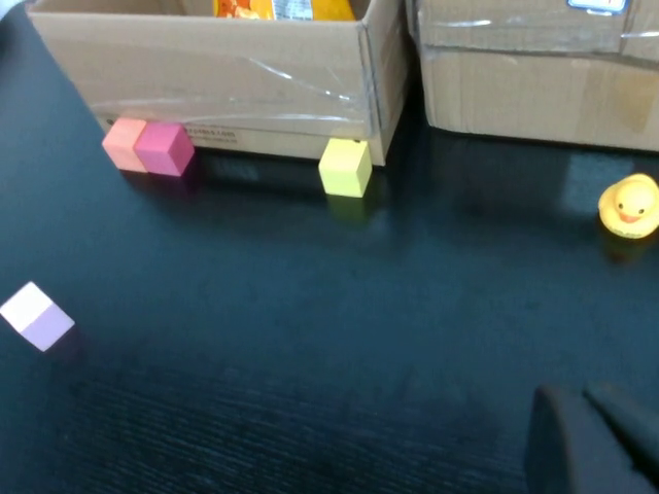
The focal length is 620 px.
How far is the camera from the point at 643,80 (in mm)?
464

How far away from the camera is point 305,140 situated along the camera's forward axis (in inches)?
22.99

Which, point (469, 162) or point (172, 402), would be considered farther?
point (469, 162)

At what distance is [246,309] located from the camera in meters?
0.506

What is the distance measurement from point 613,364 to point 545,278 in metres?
0.080

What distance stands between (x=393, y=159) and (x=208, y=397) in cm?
26.7

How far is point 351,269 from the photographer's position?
1.677 feet

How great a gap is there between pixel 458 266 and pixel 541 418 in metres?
0.390

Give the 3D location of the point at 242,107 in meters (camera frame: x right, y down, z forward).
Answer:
(-0.077, -0.139, 0.565)

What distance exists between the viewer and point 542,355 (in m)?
0.442

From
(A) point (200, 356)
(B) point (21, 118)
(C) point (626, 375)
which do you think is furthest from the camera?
(B) point (21, 118)

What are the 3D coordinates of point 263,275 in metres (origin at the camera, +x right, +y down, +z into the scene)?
(-0.054, 0.012, 0.522)

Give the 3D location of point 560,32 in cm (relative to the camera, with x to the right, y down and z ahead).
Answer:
(16.6, -16.3, 44.8)

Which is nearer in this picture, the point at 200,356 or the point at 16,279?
the point at 200,356

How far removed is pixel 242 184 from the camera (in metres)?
0.585

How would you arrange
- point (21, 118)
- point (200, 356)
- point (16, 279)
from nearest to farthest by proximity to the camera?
point (200, 356) < point (16, 279) < point (21, 118)

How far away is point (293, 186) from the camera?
573 millimetres

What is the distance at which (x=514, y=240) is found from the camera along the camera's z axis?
0.500m

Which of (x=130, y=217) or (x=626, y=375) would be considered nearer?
(x=626, y=375)

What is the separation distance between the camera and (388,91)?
537 mm

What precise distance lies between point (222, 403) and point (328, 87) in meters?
0.269

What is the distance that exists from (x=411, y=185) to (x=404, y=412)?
0.207 metres

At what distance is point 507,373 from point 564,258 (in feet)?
0.352
